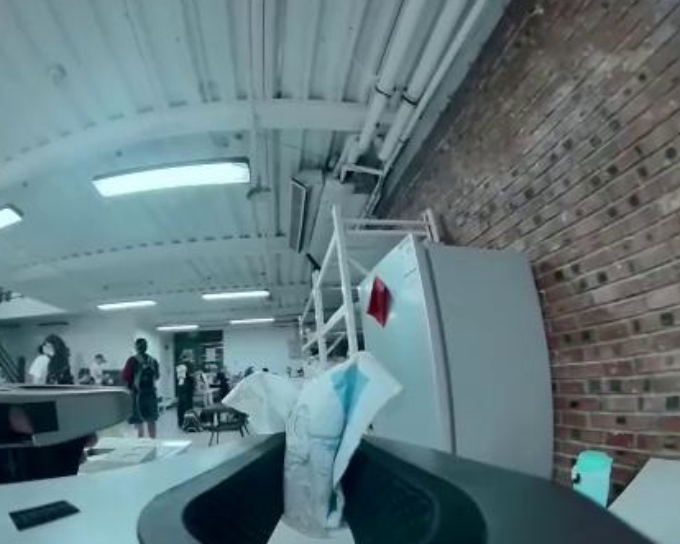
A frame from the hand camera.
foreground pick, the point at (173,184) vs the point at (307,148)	point at (173,184)
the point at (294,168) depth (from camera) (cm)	223
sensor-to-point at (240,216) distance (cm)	272
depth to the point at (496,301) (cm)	74
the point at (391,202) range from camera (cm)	218
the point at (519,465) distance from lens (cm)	56
